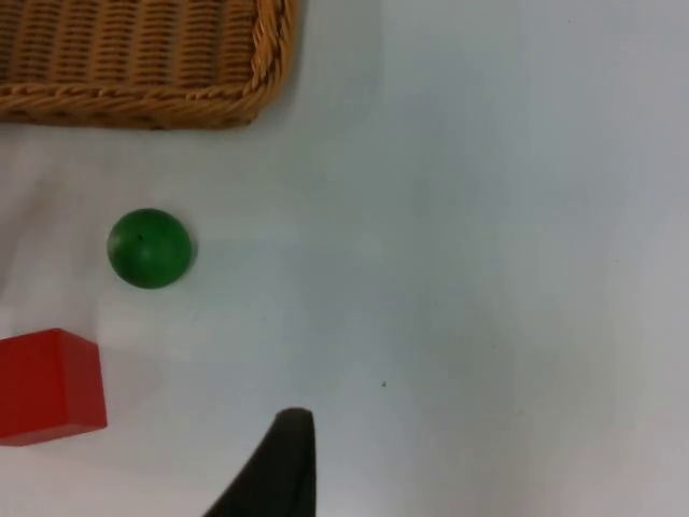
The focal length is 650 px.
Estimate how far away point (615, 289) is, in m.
0.373
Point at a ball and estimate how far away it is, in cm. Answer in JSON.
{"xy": [150, 248], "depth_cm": 35.0}
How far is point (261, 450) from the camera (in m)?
0.099
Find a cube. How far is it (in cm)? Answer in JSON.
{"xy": [48, 386], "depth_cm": 31.8}
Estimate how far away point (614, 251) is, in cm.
37.9
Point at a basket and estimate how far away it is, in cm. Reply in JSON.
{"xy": [163, 75], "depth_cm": 41.0}
